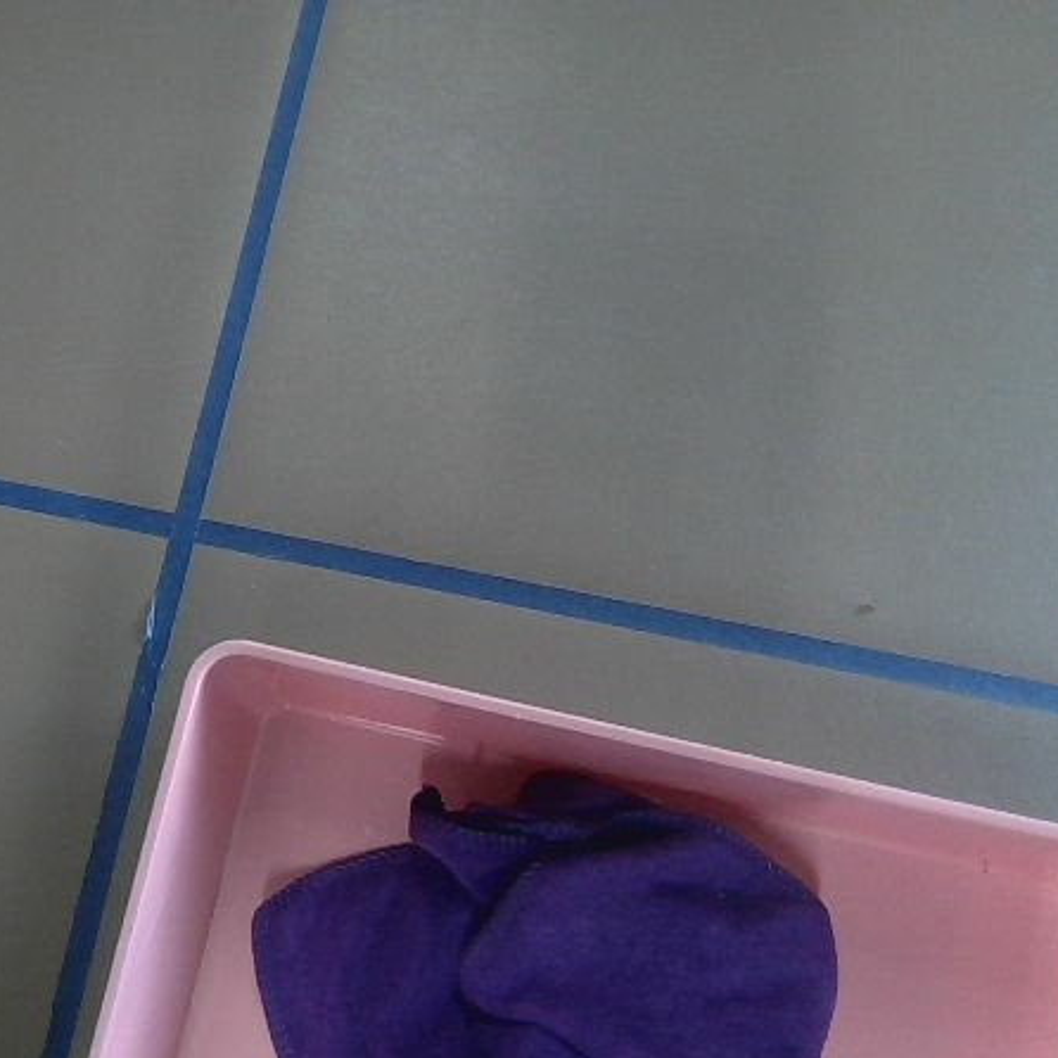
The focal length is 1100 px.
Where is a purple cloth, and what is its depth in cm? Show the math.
Position in the image: (580, 961)
Edge pixels: (257, 955), (833, 955)
Span in pixels = 833 − 257 = 576 px
True span ≈ 19.1 cm
Depth = focal length × true span ÷ span in pixels = 1100 × 19.1 ÷ 576 = 36.5 cm
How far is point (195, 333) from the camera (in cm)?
44.2
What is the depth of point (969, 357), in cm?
43.2
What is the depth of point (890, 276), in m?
0.439
